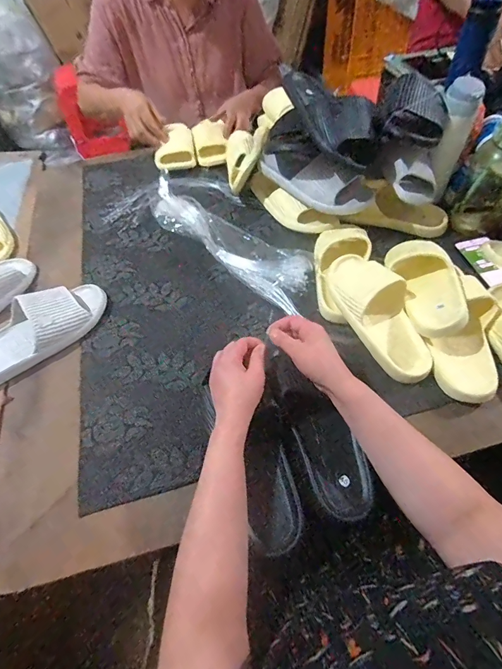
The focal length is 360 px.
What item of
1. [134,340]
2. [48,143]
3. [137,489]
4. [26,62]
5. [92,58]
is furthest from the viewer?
[48,143]

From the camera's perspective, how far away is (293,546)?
41.1cm

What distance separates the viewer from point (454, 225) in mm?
738

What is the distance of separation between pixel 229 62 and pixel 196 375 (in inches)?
37.41

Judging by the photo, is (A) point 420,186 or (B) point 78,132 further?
(B) point 78,132

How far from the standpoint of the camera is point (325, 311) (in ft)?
2.05

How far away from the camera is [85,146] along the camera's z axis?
6.609 ft

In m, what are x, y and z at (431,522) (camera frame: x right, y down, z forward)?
(0.201, 0.209, 0.396)

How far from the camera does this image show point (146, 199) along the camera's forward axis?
0.85 m

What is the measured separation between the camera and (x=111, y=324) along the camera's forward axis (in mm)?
653

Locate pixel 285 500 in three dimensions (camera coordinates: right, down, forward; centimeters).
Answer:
(4.3, 20.6, 44.4)

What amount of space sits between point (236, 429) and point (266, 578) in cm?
16.0

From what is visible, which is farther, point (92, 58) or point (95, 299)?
point (92, 58)

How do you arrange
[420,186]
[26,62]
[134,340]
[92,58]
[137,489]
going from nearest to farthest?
[137,489]
[134,340]
[420,186]
[92,58]
[26,62]

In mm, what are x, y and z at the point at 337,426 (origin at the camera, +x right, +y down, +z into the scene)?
(116, 124, 482)

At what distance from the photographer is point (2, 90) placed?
6.469 ft

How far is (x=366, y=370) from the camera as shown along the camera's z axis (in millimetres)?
586

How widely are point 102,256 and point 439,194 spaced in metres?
0.71

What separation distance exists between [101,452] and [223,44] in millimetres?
1090

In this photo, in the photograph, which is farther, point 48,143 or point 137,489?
point 48,143

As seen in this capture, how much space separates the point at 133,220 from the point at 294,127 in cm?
39.9

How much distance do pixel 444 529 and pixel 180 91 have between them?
1208mm

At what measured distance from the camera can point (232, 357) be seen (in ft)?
1.59
